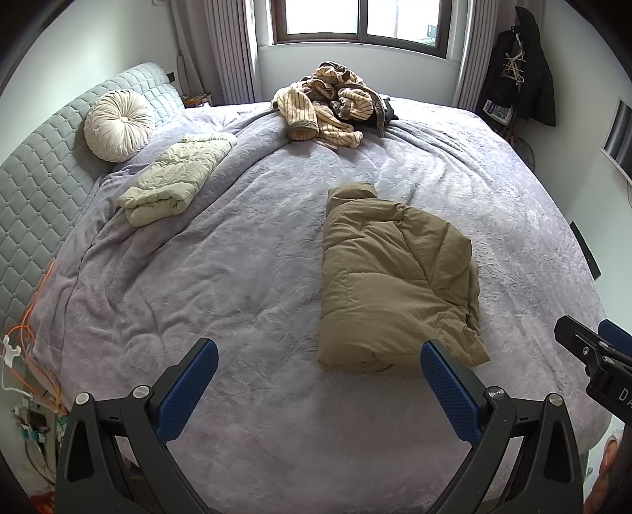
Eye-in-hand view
<question>Camera-to-surface at (439, 326) range? Report lengths in inches.</question>
<answer>Depth: 13.4 inches.</answer>
<question>What's the depth of the surface at (322, 436) in this frame? Report lengths in inches.</question>
<answer>12.8 inches, roughly.</answer>
<question>Tell me the distance from the viewpoint to the surface at (304, 445). Report lengths in inches.</question>
<answer>It's 12.4 inches away.</answer>
